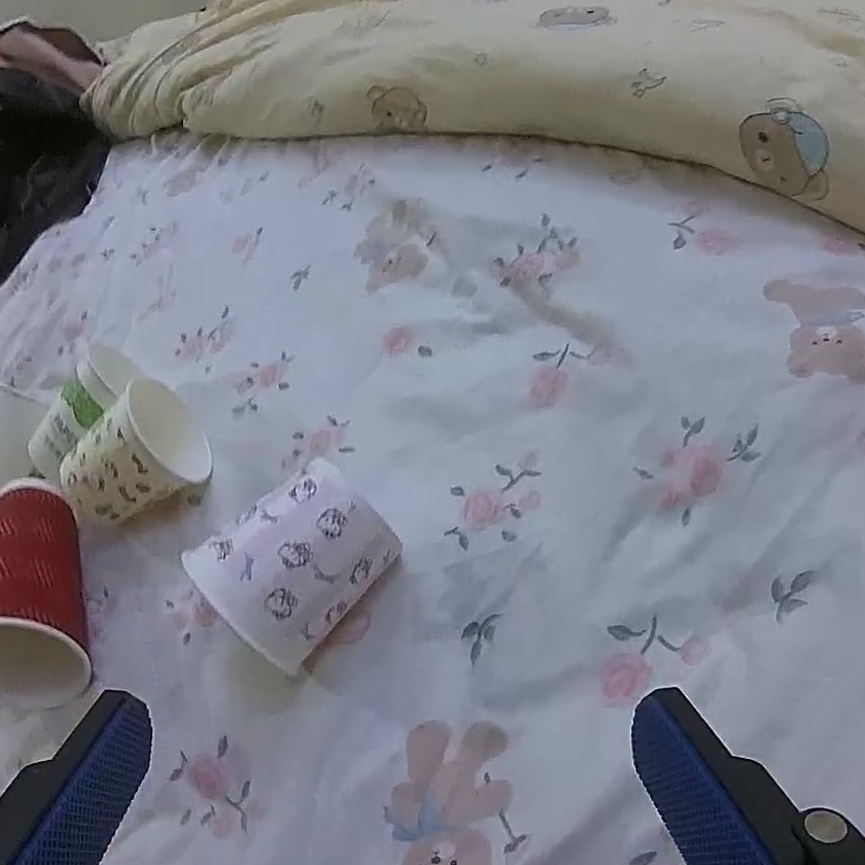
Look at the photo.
open gripper how much for the cartoon-print cup at x=304, y=554, in mm?

70mm

Find the distance between the cartoon-print cup at x=304, y=554 and the camera. (Unit: mm)

241mm

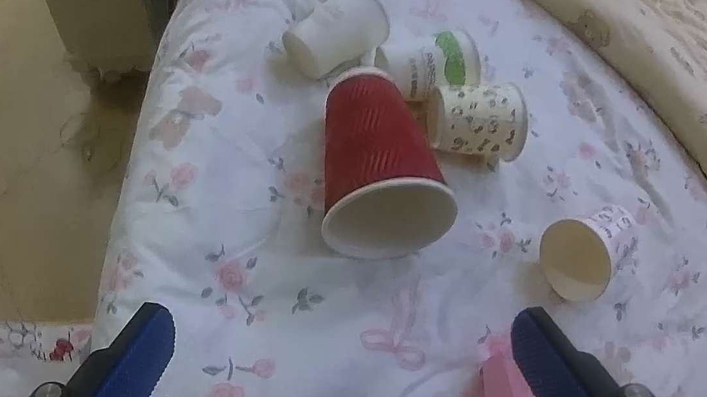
open gripper how much for the red cup, in mm?

73mm

Find the distance between the red cup and the camera. (Unit: mm)

242mm

